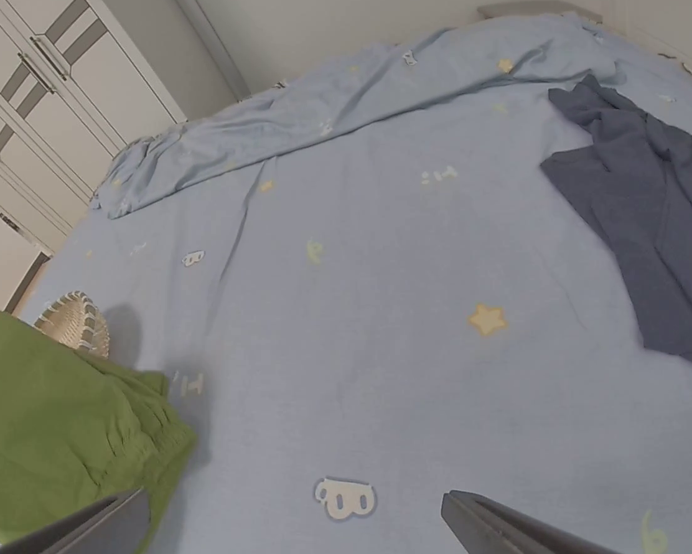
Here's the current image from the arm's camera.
Prompt: What's the 3D distance the spot at pixel 134,320 to the spot at pixel 536,142?
Response: 68.3 centimetres.

Prompt: What's the 3D distance the spot at pixel 351,414 to the spot at pixel 305,172?
Response: 44.2 centimetres.

Prompt: What's the 3D distance the spot at pixel 293,156 to the spot at pixel 335,343?
Response: 45.0 centimetres.

